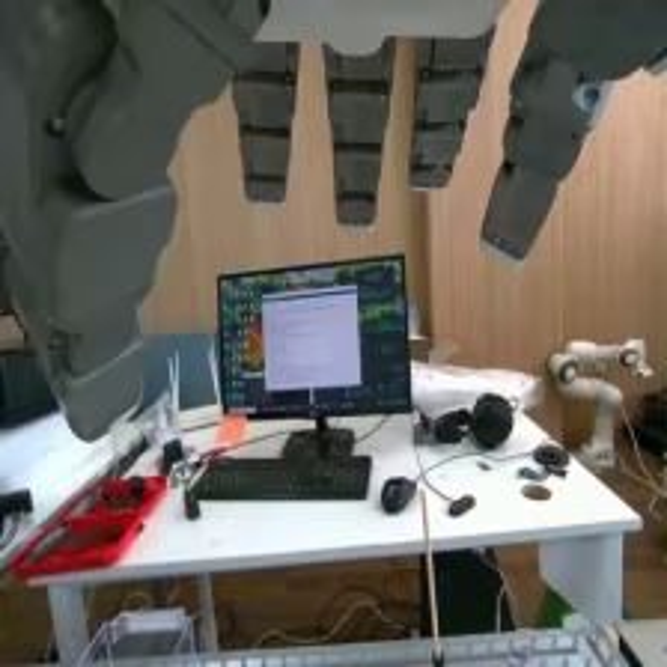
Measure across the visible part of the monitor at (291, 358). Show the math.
True span ≈ 52.5 cm
Edge pixels: (223, 362), (407, 352)
Span in pixels = √((407 - 223)² + (362 - 352)²) = 184 px
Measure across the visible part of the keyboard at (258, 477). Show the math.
True span ≈ 43.3 cm
Edge pixels: (200, 477), (367, 477)
Span in pixels = 367 - 200 = 167 px
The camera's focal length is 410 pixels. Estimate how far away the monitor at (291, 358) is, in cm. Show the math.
Distance from the camera = focal length · true span / span in pixels = 410 · 52.5 / 184 = 117.0 cm
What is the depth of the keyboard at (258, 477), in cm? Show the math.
Distance from the camera = focal length · true span / span in pixels = 410 · 43.3 / 167 = 106.3 cm
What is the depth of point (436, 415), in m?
1.18
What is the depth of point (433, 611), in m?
0.42
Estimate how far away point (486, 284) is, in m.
2.60
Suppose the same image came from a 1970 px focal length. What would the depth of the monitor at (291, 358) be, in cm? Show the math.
Distance from the camera = focal length · true span / span in pixels = 1970 · 52.5 / 184 = 562.1 cm
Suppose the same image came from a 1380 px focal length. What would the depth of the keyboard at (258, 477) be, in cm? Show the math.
Distance from the camera = focal length · true span / span in pixels = 1380 · 43.3 / 167 = 357.8 cm
